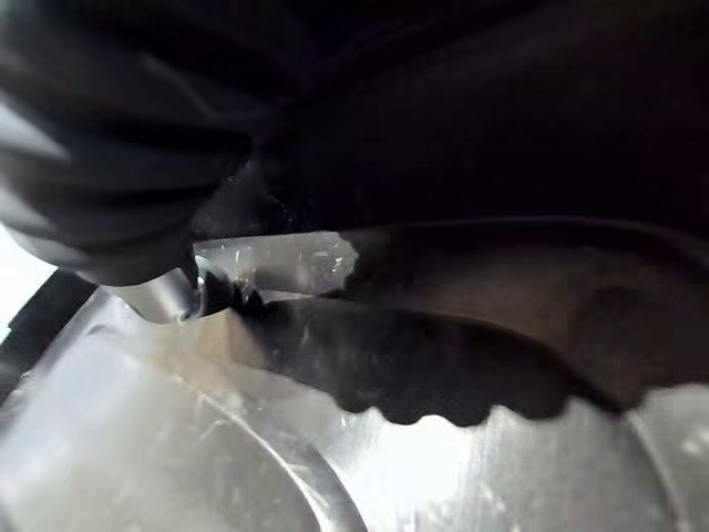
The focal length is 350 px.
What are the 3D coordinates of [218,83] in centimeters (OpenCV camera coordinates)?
(-2.2, -3.7, 6.5)

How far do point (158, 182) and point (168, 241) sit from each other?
18 mm

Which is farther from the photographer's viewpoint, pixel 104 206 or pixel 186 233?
pixel 186 233

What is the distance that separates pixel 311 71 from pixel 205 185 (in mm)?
31

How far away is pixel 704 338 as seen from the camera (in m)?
0.064

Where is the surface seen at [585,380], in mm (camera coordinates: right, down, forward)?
(51, 20, 72)

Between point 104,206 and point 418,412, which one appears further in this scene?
point 418,412

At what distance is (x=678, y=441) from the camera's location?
0.198 ft

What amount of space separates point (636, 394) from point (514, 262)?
36 mm

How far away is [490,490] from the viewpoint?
0.071 metres

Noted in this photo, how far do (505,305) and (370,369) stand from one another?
3.8cm

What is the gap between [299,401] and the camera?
0.326 feet

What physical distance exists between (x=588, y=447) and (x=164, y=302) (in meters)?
0.104

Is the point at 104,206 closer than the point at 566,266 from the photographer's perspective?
Yes

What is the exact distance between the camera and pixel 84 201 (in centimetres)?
5.9

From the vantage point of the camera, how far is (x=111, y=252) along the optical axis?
0.229 ft

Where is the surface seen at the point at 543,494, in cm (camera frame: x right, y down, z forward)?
(4.0, 4.1, 6.7)

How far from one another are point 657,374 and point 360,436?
0.062m

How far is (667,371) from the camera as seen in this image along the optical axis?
2.56 inches

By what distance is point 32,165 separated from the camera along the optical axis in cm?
5.1

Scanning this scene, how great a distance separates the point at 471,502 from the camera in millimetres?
72
